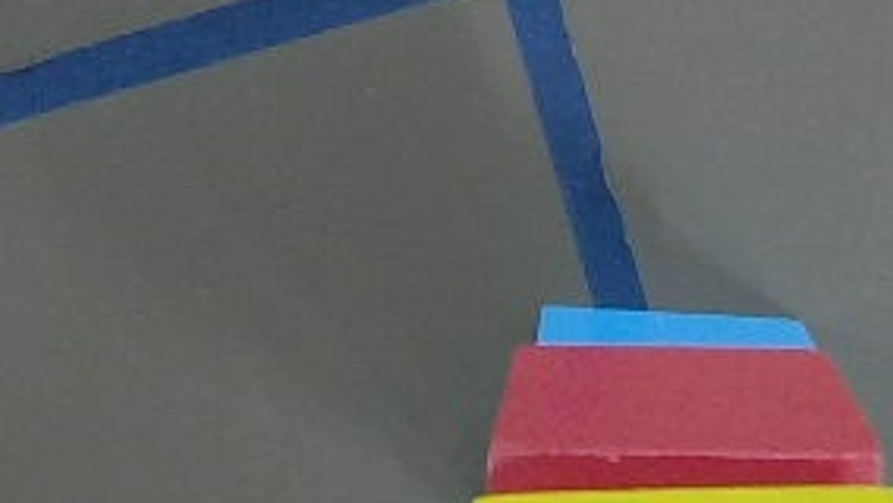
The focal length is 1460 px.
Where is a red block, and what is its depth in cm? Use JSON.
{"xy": [592, 416], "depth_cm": 20.0}
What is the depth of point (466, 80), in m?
0.277
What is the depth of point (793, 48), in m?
0.276
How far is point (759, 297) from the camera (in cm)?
28.0
